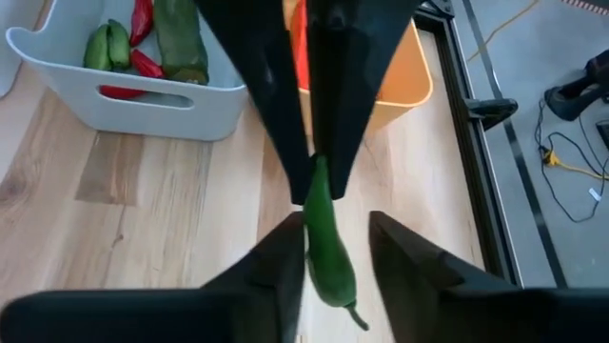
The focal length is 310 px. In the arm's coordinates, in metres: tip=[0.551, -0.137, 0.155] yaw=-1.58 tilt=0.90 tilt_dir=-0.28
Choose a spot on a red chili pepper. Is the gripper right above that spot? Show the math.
Red chili pepper: pixel (143, 14)
Going straight down, the gripper lands at: (260, 286)
Error right in the picture ≈ -0.129 m
Error up in the picture ≈ 0.217 m
Picture right, in the arm's axes = (cos(yaw), sin(yaw)) = (cos(-1.58), sin(-1.58)) = (-0.009, -1.000)
Picture up, in the arm's axes = (-sin(yaw), cos(yaw)) = (1.000, -0.009)
Move = error right × picture right + error up × picture up = -0.129 × (-0.009, -1.000) + 0.217 × (1.000, -0.009) = (0.218, 0.127) m
New position = tip + move = (0.551, -0.137) + (0.218, 0.127) = (0.769, -0.010) m
Length of the move = √(0.218² + 0.127²) = 0.252 m
Lined up (within 0.02 m)? 0.252 ≥ 0.02, so no
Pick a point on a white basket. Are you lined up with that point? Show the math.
White basket: pixel (197, 114)
Going straight down, the gripper lands at: (260, 286)
Error right in the picture ≈ -0.065 m
Error up in the picture ≈ 0.107 m
Picture right, in the arm's axes = (cos(yaw), sin(yaw)) = (cos(-1.58), sin(-1.58)) = (-0.009, -1.000)
Picture up, in the arm's axes = (-sin(yaw), cos(yaw)) = (1.000, -0.009)
Move = error right × picture right + error up × picture up = -0.065 × (-0.009, -1.000) + 0.107 × (1.000, -0.009) = (0.108, 0.064) m
New position = tip + move = (0.551, -0.137) + (0.108, 0.064) = (0.659, -0.073) m
Length of the move = √(0.108² + 0.064²) = 0.126 m
Lined up (within 0.02 m)? 0.126 ≥ 0.02, so no
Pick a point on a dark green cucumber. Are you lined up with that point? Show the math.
Dark green cucumber: pixel (181, 22)
Going straight down, the gripper lands at: (260, 286)
Error right in the picture ≈ -0.096 m
Error up in the picture ≈ 0.210 m
Picture right, in the arm's axes = (cos(yaw), sin(yaw)) = (cos(-1.58), sin(-1.58)) = (-0.009, -1.000)
Picture up, in the arm's axes = (-sin(yaw), cos(yaw)) = (1.000, -0.009)
Move = error right × picture right + error up × picture up = -0.096 × (-0.009, -1.000) + 0.210 × (1.000, -0.009) = (0.211, 0.094) m
New position = tip + move = (0.551, -0.137) + (0.211, 0.094) = (0.762, -0.043) m
Length of the move = √(0.211² + 0.094²) = 0.231 m
Lined up (within 0.02 m)? 0.231 ≥ 0.02, so no
